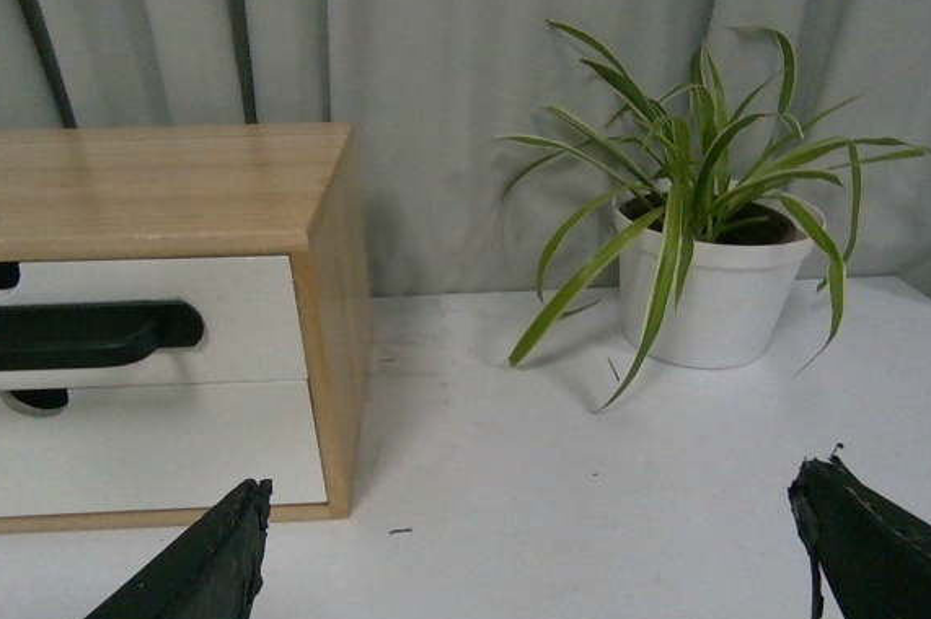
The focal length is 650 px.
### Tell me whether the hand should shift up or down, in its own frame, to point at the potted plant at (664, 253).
Down.

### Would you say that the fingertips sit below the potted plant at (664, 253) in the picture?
Yes.

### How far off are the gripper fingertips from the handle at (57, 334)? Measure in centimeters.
Around 31.1 centimeters.

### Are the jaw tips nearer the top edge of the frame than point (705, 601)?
Yes.

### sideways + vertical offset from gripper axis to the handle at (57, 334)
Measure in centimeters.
Left: 21.0 centimeters and down: 9.3 centimeters.

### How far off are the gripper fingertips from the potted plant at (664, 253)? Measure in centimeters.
Around 43.3 centimeters.

